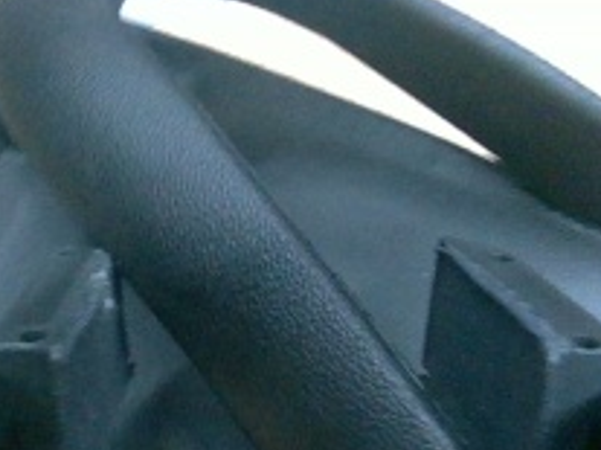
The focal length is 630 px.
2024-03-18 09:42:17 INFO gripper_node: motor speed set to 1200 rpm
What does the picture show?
It shows a close-up of dark, textured tube-like bars and a dark curved surface, with two dark blocky pieces near the bottom.

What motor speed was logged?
The logged motor speed was 1200 rpm.

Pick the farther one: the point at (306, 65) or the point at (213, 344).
The point at (306, 65).

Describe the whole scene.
A thick, dark bar with a grained, leather-like surface runs diagonally across the view, and another dark curved bar is at the upper right. Behind them is a smooth dark surface, with bright white areas showing at the top. Dark blocky pieces with small holes in them sit at the lower left and lower right.

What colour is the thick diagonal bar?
It is black or very dark grey.

